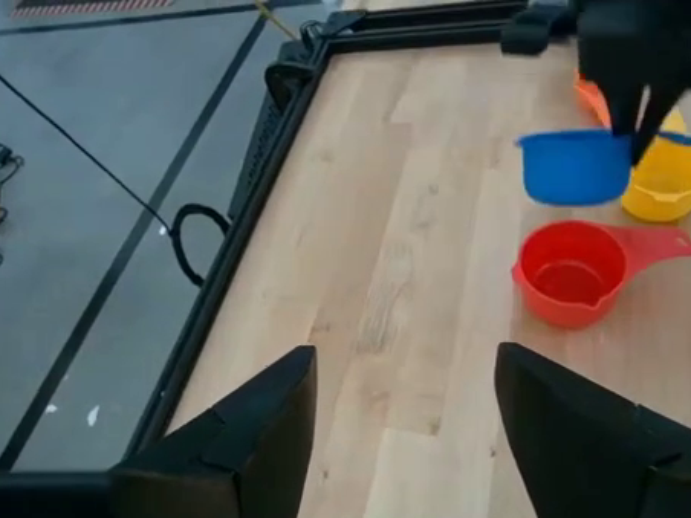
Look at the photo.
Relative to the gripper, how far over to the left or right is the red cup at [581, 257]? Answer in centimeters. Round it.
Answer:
18 cm right.
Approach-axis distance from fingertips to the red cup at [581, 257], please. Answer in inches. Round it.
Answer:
13 in.
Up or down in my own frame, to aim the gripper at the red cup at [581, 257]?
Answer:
Down.
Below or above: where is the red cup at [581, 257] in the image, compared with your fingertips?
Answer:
Above.
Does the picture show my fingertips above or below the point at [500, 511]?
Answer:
Above.
